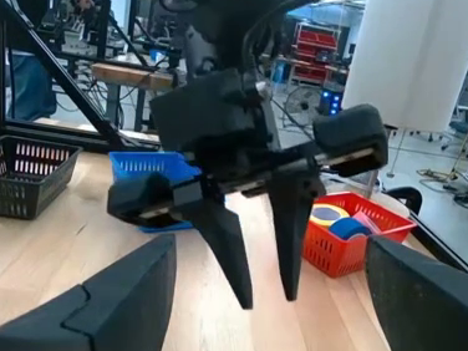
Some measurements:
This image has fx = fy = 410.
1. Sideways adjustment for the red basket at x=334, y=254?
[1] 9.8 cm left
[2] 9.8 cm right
[2] 9.8 cm right
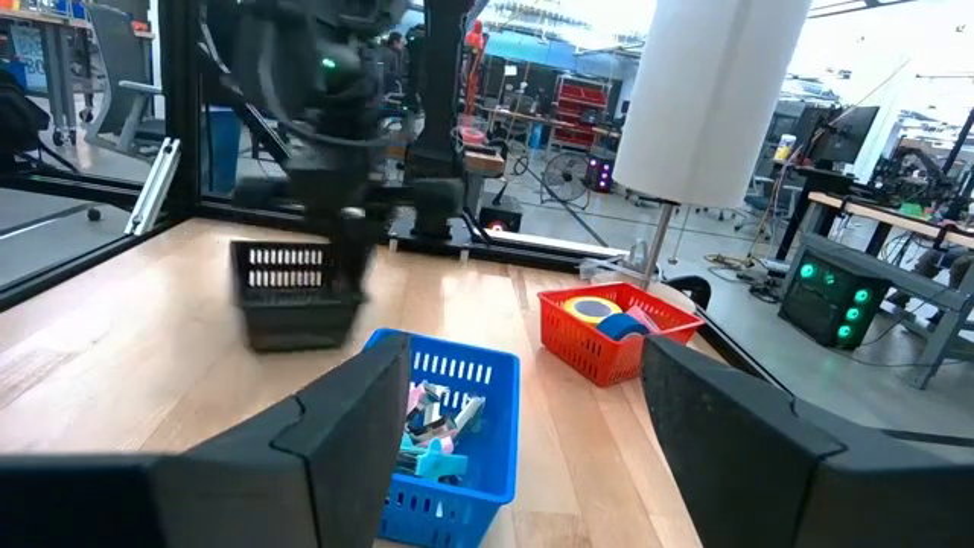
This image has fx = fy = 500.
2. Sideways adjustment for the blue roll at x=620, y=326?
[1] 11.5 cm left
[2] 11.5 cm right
[2] 11.5 cm right
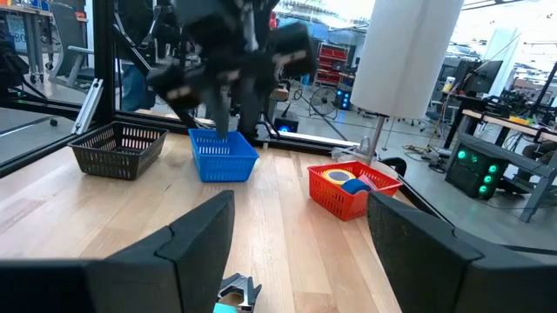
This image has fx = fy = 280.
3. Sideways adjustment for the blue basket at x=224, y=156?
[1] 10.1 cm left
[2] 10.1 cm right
[1] 10.1 cm left
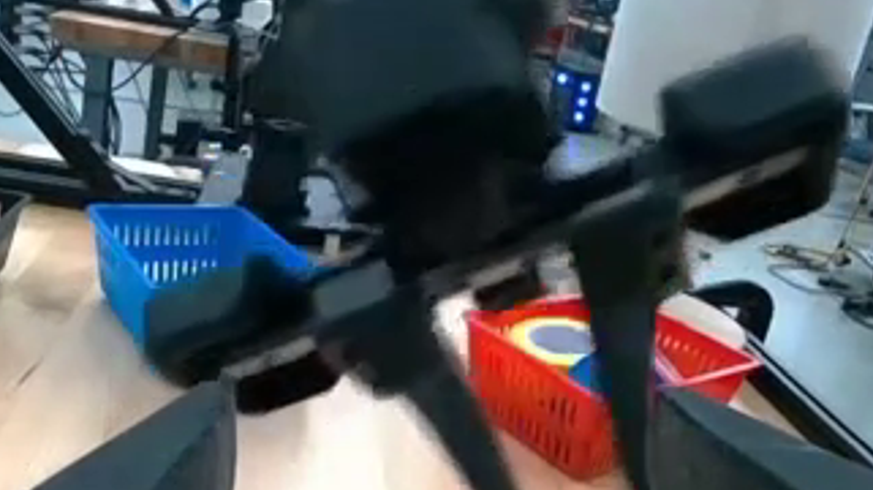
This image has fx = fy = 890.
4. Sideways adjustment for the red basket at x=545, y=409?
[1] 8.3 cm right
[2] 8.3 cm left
[1] 8.3 cm right
